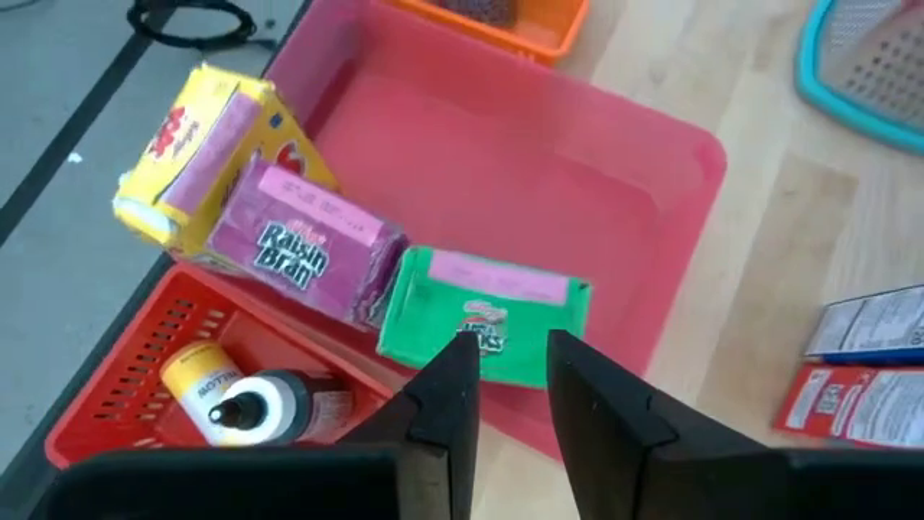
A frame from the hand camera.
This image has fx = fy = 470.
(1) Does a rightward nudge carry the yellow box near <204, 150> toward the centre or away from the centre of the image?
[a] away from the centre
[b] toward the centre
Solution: b
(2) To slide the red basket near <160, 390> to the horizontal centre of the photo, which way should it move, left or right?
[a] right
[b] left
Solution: a
